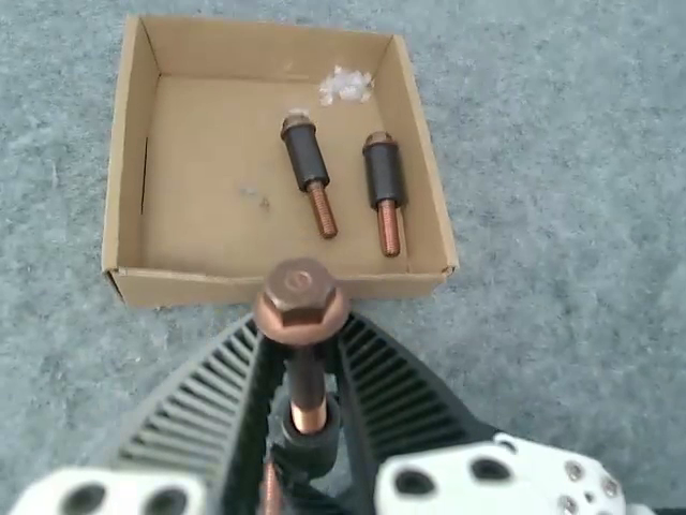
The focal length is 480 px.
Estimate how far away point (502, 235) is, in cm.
28.2
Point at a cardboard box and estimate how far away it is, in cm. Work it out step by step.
Location: (121, 173)
Edges: (110, 162), (432, 150)
Span in the image = sqrt((432 - 110)^2 + (162 - 150)^2) = 322 px
Actual span: about 15.5 cm
Depth = focal length * actual span / span in the image = 480 * 15.5 / 322 = 23.1 cm
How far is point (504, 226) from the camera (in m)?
0.285
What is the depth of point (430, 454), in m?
0.077
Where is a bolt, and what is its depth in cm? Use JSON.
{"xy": [301, 293], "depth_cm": 10.5}
